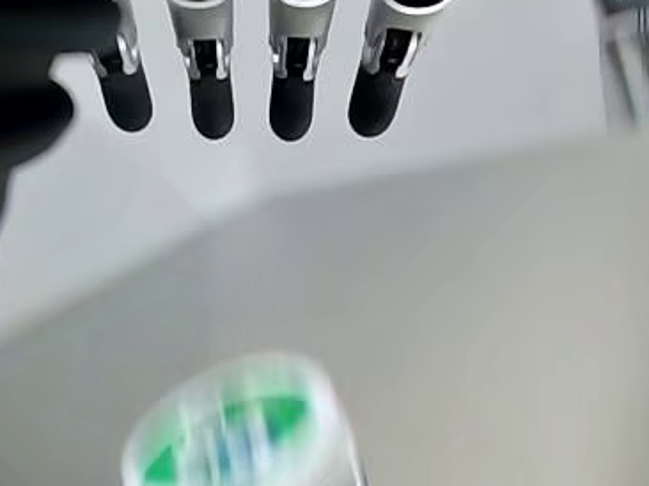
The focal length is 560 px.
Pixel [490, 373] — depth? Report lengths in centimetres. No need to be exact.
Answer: Approximately 29 cm.
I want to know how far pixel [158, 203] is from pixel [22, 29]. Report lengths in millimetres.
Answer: Approximately 653 mm.
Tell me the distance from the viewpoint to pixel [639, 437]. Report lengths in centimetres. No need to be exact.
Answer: Approximately 23 cm.
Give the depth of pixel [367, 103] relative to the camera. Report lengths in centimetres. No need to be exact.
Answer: Approximately 17 cm.
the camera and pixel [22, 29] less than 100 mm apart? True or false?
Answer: True.
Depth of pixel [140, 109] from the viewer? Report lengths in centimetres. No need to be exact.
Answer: Approximately 17 cm.
